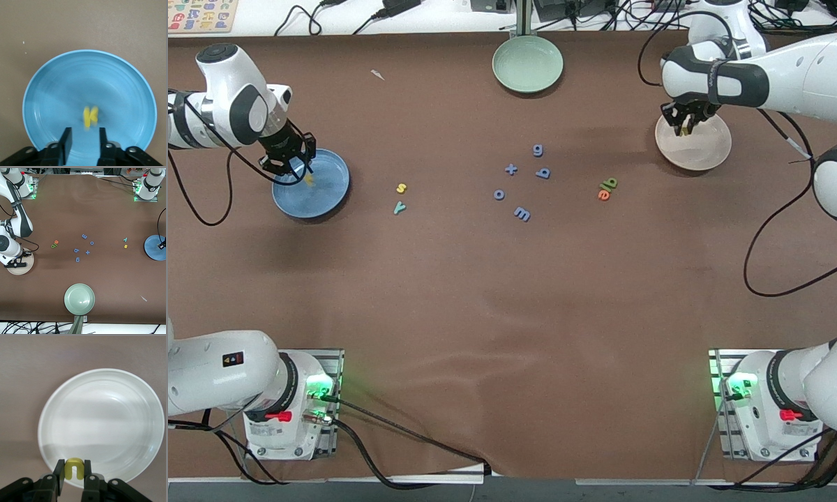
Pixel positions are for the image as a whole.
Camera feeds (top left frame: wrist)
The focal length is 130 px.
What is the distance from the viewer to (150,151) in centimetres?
22.0

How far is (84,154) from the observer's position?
22.7 cm

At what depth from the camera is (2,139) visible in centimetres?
25.7

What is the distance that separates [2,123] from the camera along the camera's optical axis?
251 millimetres

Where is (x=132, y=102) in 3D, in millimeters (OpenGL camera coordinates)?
(77, -30, -201)

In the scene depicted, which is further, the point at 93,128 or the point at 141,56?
the point at 93,128

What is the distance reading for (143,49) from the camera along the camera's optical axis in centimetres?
19.1

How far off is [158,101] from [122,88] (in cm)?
6.3

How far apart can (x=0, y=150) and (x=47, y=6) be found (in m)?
0.268

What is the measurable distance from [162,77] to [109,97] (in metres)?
0.086

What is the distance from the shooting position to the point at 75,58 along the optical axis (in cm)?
19.3

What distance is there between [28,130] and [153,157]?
0.213 metres

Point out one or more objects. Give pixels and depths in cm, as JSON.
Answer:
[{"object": "blue plate", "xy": [50, 86], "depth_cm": 21.2}]

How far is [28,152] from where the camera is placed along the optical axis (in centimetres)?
10.9

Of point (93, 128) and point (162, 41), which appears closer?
point (162, 41)

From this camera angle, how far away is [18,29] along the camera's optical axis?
213mm

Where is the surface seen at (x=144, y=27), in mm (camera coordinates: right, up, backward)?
(88, 79, -186)

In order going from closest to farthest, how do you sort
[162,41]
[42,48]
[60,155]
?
[60,155]
[162,41]
[42,48]
